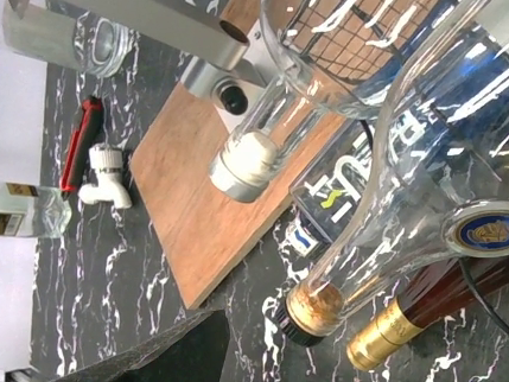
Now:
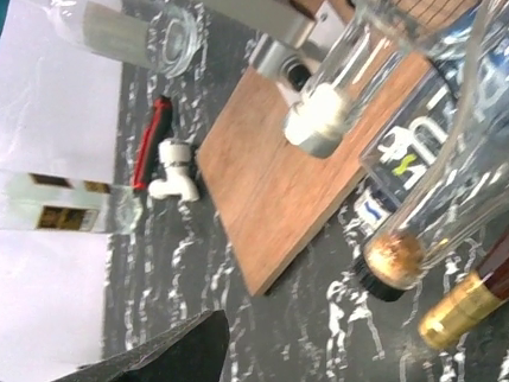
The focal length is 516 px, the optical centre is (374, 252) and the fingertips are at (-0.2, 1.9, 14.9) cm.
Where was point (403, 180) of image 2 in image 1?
[330, 213]
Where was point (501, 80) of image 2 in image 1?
[404, 164]
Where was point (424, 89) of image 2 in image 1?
[348, 131]
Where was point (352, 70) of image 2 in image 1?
[275, 123]
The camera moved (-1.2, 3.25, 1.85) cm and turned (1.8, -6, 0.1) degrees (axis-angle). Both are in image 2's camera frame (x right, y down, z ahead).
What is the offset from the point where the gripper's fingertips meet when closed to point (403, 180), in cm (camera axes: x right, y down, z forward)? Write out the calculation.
Match in image 1: (330, 213)
Lens distortion: small
With the camera's turn undone = (330, 213) rotated by (-1.8, 6, -0.1) degrees = (384, 229)
Parallax in y = 229 - 180 = 49 px
Pixels from centre = 229 - 252 = -23 px
Depth = (focal length * move down - pixels from centre * move ahead) / parallax = (516 * 3.25 - (-23) * 1.85) / 49 = (1677 - (-42.55)) / 49 = 1719.55 / 49 = 35.1 cm
Right of the camera = (x - centre x) * depth / focal length = (403 - 374) * 35.1 / 516 = 2.0 cm
Down from the camera = (y - centre y) * depth / focal length = (180 - 252) * 35.1 / 516 = -4.9 cm
Offset = (right, down, depth) - fingertips = (2.0, -4.9, 35.1) - (-0.2, 1.9, 14.9) = (2.2, -6.8, 20.2) cm
Is that point where the fingertips would close? no
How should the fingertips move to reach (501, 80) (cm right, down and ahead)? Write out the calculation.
Match in image 1: (404, 164)
Lens distortion: small
With the camera's turn undone = (404, 164) rotated by (-1.8, 6, -0.1) degrees = (458, 180)
Parallax in y = 180 - 80 = 100 px
Pixels from centre = 180 - 252 = -72 px
Depth = (focal length * move down - pixels from centre * move ahead) / parallax = (516 * 3.25 - (-72) * 1.85) / 100 = (1677 - (-133.2)) / 100 = 1810.2 / 100 = 18.1 cm
Right of the camera = (x - centre x) * depth / focal length = (501 - 374) * 18.1 / 516 = 4.5 cm
Down from the camera = (y - centre y) * depth / focal length = (80 - 252) * 18.1 / 516 = -6.0 cm
Offset = (right, down, depth) - fingertips = (4.5, -6.0, 18.1) - (-0.2, 1.9, 14.9) = (4.7, -7.9, 3.2) cm
Is that point where the fingertips would close? no
